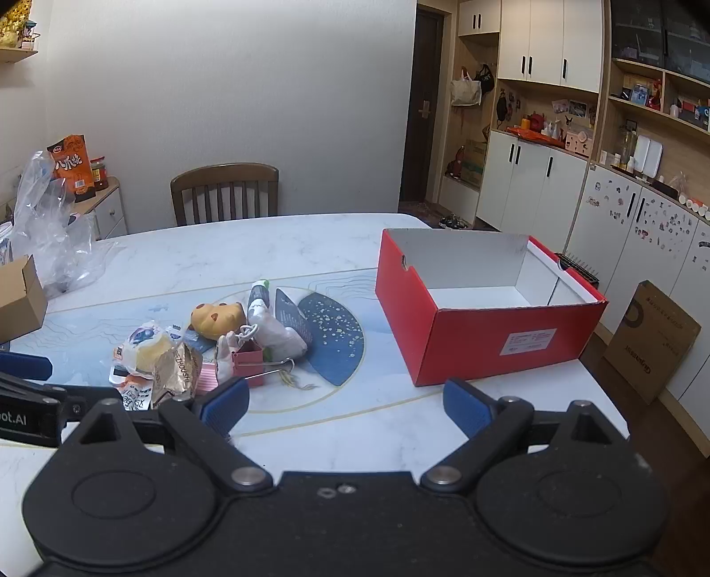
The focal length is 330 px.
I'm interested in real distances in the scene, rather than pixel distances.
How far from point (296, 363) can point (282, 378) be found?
1.16 inches

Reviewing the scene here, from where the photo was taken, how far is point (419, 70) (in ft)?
7.730

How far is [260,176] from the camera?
1260 millimetres

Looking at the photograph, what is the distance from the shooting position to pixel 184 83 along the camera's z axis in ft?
3.195

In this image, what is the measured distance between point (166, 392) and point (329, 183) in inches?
48.63

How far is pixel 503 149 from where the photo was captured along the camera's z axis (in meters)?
1.986

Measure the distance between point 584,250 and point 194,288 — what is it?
6.632 feet

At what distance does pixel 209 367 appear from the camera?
0.345m

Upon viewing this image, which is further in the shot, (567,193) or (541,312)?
(567,193)

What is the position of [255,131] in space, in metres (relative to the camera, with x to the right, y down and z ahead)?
(-0.371, -0.694, 1.162)

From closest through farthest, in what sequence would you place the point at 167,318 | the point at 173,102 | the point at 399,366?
the point at 399,366, the point at 167,318, the point at 173,102

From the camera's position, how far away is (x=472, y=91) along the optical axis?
7.098 feet

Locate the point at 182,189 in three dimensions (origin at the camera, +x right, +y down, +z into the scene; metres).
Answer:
(-0.667, -0.462, 1.161)

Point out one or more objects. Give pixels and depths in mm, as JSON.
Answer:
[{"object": "red box", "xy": [483, 337], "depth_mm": 324}]

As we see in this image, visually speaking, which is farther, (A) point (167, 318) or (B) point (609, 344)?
(B) point (609, 344)

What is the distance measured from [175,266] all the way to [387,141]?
1.083 metres

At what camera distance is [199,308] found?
38.6 cm

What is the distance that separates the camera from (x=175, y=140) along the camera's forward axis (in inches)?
43.36
